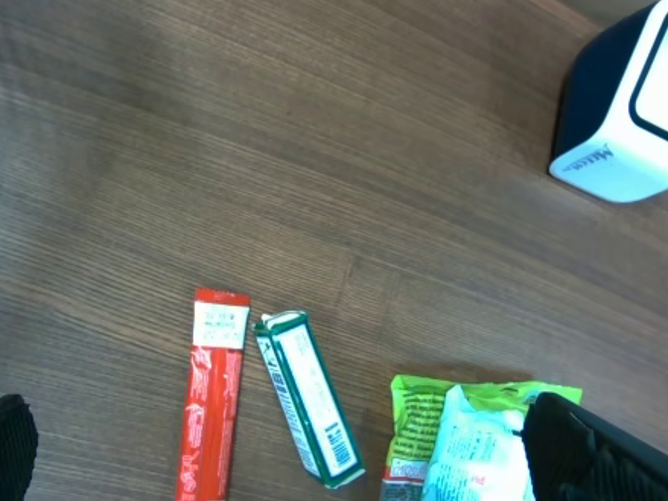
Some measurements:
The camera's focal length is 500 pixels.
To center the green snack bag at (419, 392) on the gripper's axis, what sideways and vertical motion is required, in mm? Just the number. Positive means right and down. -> +85, +144
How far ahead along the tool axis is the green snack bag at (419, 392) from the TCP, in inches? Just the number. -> 6.5
